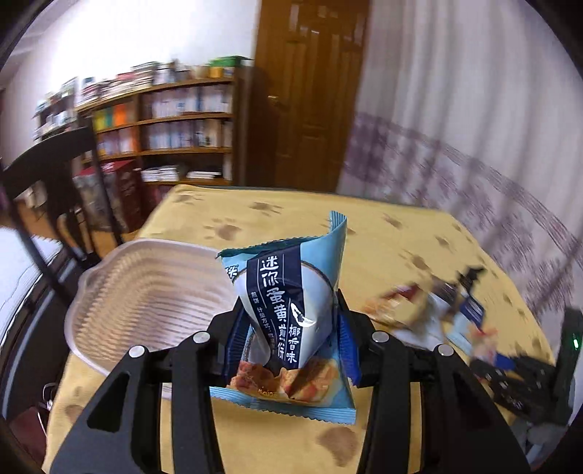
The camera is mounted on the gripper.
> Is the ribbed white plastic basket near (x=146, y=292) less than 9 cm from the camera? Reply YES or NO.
NO
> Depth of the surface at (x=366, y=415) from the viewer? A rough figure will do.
17 cm
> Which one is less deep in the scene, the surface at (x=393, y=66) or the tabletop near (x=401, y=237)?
the tabletop near (x=401, y=237)
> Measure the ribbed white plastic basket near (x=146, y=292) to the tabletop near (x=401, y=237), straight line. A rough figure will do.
47 cm
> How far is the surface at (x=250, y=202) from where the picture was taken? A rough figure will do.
47 cm
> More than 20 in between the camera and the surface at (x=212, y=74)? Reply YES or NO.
YES
